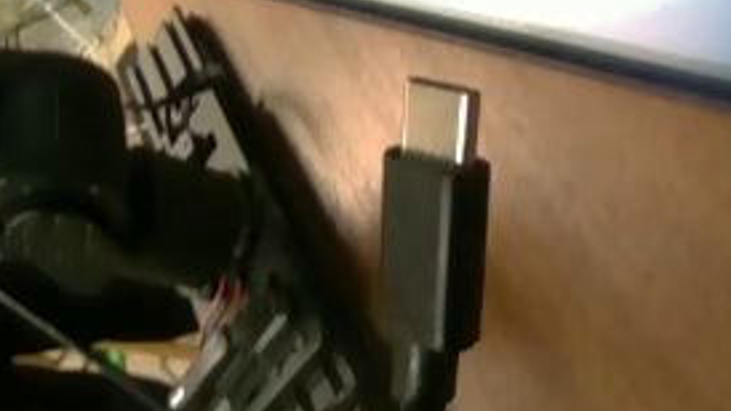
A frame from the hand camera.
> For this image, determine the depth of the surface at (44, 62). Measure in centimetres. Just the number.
37.0
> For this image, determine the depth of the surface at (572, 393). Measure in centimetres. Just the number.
32.4
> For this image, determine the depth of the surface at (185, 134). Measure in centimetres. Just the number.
49.9
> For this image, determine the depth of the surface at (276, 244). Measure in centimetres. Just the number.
42.7
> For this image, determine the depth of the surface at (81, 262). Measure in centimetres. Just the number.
38.1
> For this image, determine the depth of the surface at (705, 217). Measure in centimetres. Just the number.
30.2
